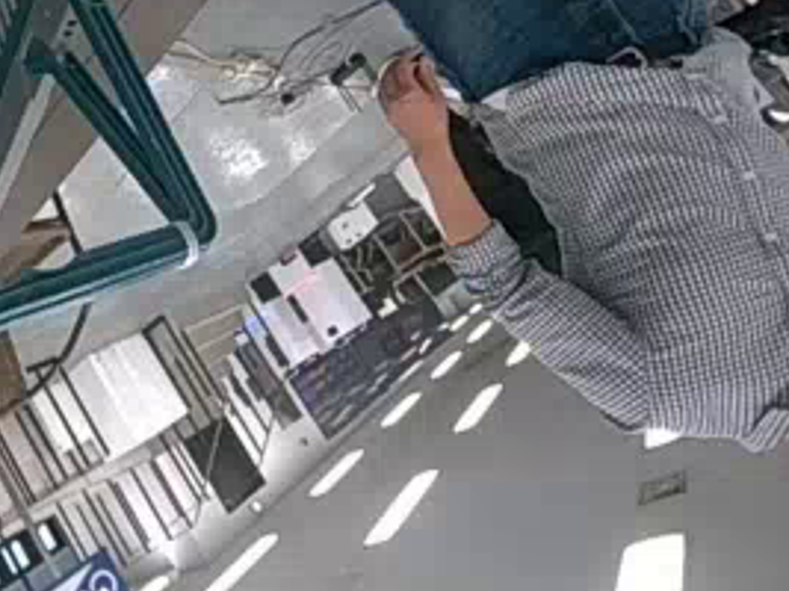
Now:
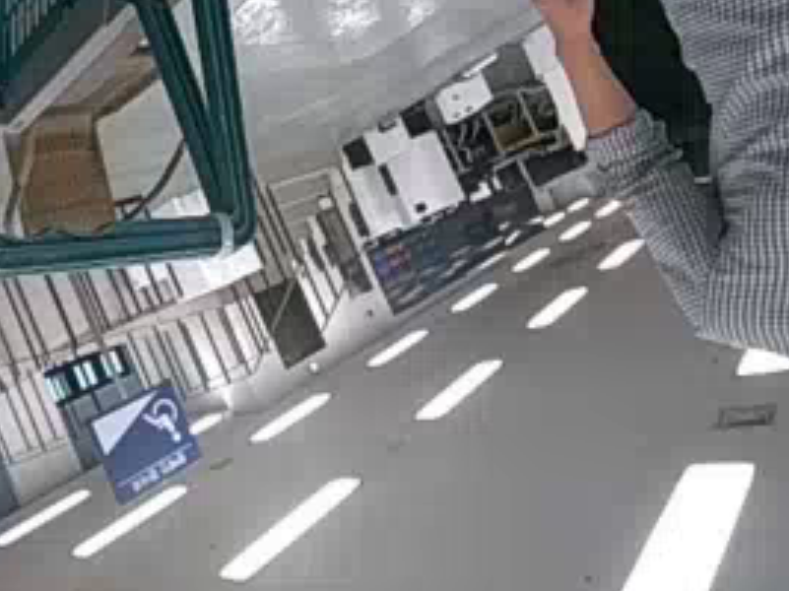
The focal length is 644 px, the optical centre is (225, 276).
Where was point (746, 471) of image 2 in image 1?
[677, 541]
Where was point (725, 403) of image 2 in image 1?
[642, 478]
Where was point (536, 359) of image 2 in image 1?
[469, 462]
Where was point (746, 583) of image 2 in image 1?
out of view
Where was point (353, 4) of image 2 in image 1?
[234, 157]
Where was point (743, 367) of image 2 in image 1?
[650, 441]
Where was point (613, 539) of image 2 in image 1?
out of view
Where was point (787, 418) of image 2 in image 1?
[697, 482]
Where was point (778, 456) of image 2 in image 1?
[700, 521]
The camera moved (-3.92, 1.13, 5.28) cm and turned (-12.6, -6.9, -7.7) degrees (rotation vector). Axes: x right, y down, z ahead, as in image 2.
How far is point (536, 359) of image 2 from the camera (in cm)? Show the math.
Same point in image 1: (469, 462)
Lens distortion: small
Corrected for the turn = (469, 462) rotated by (12.6, 6.9, 7.7) degrees = (531, 357)
Parallax in x = 531 - 536 = -5 px, too small to triangulate
Depth ≈ 547.8 cm
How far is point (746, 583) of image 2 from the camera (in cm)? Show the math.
Same point in image 1: out of view, so can't triangulate
Depth ≈ 224.9 cm
